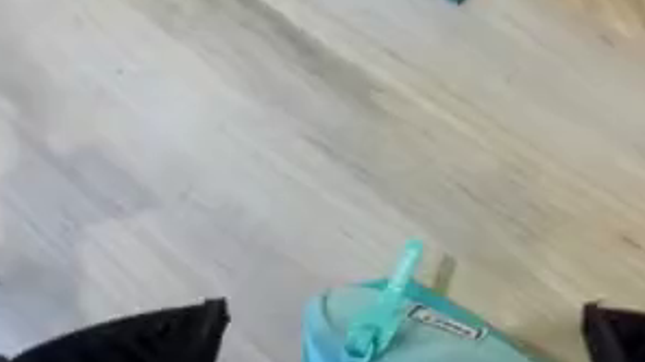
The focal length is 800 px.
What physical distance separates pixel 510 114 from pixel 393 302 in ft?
0.448

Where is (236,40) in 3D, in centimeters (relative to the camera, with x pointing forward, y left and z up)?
(45.2, 4.6, 7.6)

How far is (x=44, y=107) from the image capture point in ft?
1.562

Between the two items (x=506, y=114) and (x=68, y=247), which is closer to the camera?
(x=506, y=114)

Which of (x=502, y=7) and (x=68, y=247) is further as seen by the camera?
(x=68, y=247)

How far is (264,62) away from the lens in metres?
0.444

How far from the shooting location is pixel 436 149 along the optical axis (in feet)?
1.329

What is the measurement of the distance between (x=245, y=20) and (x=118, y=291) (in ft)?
0.533

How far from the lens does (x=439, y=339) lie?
1.054 feet

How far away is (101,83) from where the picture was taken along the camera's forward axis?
1.541 ft

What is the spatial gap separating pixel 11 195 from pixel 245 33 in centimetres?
16.0

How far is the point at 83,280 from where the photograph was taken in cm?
44.3

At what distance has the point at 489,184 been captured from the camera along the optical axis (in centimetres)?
39.3

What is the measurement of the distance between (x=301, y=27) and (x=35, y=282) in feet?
0.661

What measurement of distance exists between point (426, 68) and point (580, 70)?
78mm

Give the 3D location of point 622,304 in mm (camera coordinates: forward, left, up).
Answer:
(362, -141, -58)

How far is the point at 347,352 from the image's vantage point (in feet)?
0.965

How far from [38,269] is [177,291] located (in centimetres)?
8.4

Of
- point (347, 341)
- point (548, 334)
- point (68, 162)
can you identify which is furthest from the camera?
point (68, 162)

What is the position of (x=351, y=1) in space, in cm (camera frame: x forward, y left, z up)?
(43.8, -1.7, 9.6)

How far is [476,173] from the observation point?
15.61 inches

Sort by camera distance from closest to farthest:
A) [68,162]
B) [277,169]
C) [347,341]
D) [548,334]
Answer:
[347,341] → [548,334] → [277,169] → [68,162]

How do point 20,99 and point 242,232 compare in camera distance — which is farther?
point 20,99
